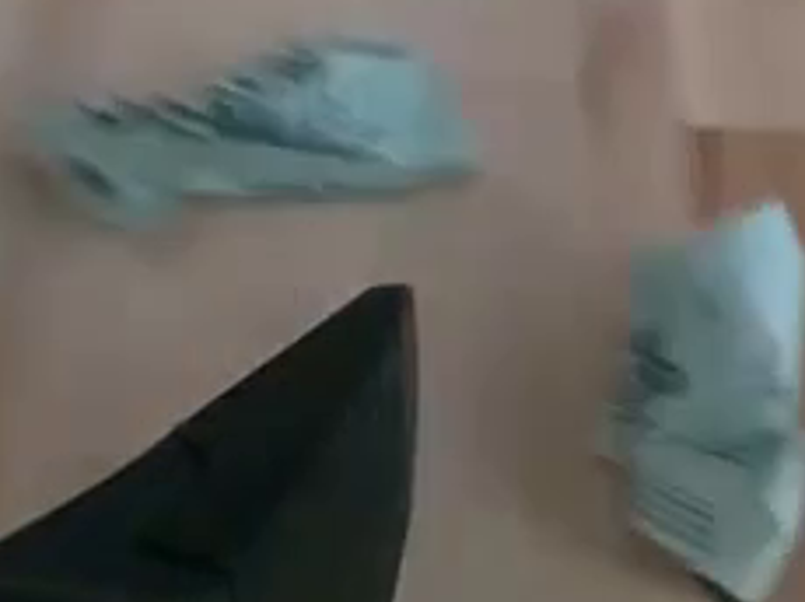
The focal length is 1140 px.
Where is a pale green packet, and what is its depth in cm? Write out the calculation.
Pixel: (708, 435)
Opposite edges: (691, 567), (746, 214)
Size in the image = √((746 − 691)² + (567 − 214)²) = 357 px
Actual size ≈ 4.0 cm
Depth = focal length × actual size / size in the image = 1140 × 4.0 / 357 = 12.8 cm
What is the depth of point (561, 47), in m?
0.151
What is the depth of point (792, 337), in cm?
13.3
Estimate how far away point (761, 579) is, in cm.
12.4
